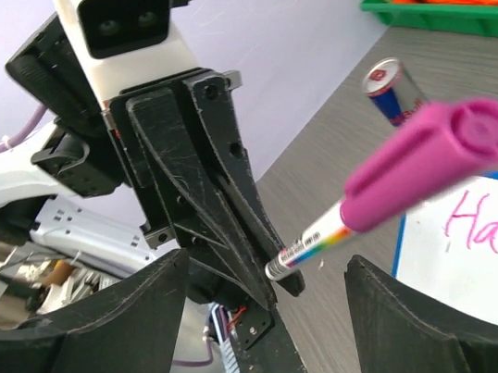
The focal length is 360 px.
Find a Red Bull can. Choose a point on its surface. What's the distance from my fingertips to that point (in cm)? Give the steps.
Where the fingertips would meet: pixel (265, 258), depth ~ 14.9 cm
Red Bull can: pixel (387, 90), depth ~ 41.6 cm
Forward = object depth - fingertip depth = 41.6 - 14.9 = 26.7 cm
Right of the fingertips ~ 13.5 cm
Down from the fingertips ~ -16.1 cm
Total distance = sqrt(forward**2 + right**2 + down**2) = sqrt(26.7**2 + 13.5**2 + (-16.1)**2) = 34.0 cm
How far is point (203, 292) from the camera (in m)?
0.55
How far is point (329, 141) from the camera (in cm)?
67.2
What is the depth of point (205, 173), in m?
0.19
